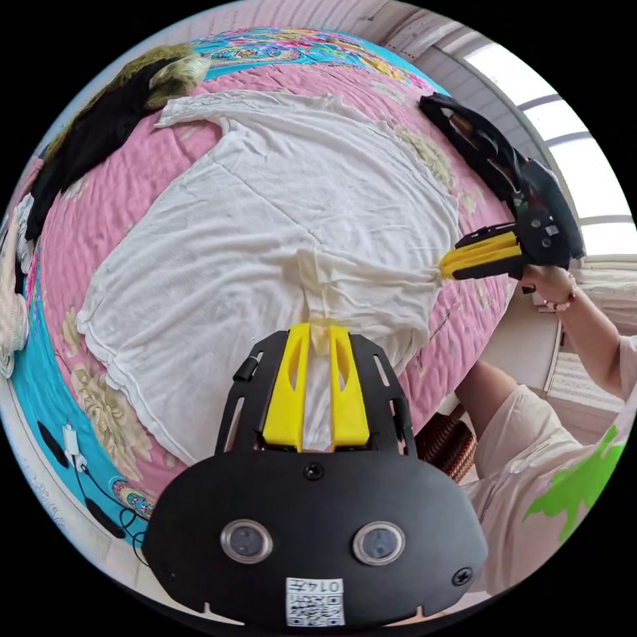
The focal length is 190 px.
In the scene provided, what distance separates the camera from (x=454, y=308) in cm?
28.4

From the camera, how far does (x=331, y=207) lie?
8.32 inches

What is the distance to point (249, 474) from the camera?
0.043 metres

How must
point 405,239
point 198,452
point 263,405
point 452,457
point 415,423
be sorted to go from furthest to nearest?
1. point 452,457
2. point 415,423
3. point 405,239
4. point 198,452
5. point 263,405

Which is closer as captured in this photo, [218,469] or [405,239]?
[218,469]

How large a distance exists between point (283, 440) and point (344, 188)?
0.284 m

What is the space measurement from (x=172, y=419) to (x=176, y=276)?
0.536 ft

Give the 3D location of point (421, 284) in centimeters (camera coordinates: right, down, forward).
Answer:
(14.7, -5.8, 24.5)

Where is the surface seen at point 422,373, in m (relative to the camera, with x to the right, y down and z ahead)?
(0.162, 0.078, 0.264)

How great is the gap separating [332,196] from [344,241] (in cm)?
6.9

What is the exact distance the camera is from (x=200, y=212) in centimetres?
16.3

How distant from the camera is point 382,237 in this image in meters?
0.234

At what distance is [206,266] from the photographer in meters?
0.172

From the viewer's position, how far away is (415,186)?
259mm

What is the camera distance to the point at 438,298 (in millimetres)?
270

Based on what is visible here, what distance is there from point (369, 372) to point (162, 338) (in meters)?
0.213

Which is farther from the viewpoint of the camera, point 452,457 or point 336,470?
point 452,457

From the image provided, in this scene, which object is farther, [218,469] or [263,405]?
[263,405]

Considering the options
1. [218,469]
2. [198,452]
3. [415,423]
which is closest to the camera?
[218,469]

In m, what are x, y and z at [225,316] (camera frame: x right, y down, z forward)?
(-0.099, -0.009, 0.181)

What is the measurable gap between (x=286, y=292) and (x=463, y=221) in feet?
1.333

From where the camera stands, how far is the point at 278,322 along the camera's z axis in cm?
19.2

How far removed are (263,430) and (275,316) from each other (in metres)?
0.141
